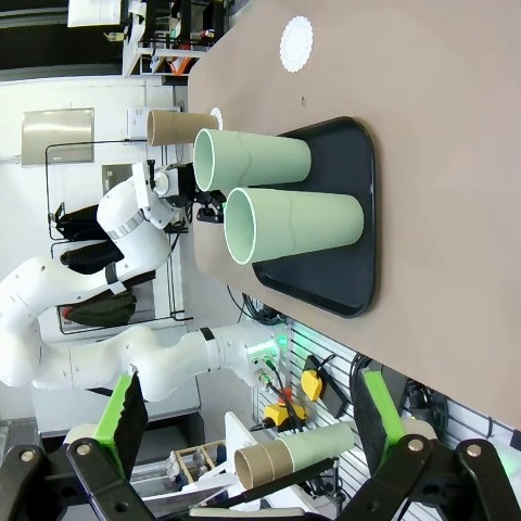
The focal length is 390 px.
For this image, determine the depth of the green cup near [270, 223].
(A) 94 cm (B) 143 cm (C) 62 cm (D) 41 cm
D
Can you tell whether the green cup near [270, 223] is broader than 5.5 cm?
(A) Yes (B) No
A
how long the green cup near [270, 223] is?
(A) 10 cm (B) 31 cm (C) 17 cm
C
